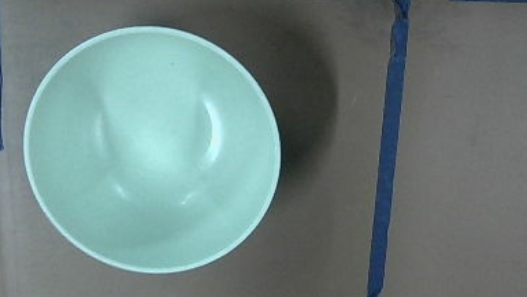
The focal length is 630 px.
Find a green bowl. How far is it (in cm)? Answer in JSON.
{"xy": [153, 137], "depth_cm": 37.9}
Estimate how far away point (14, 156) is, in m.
0.39
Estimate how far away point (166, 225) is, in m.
0.38
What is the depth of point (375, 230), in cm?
40.0
